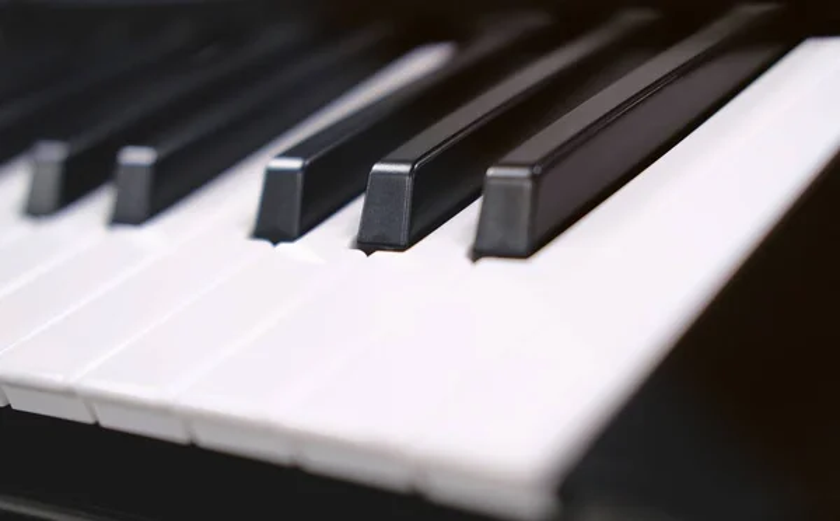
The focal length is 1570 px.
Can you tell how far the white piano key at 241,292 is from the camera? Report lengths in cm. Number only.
31.3
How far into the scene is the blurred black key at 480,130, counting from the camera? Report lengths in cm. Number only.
34.0
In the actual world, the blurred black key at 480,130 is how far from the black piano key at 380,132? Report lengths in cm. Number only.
3.5
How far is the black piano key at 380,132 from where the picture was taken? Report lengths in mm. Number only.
367
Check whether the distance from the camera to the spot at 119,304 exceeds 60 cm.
No.
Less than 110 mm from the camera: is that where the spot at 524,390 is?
No.
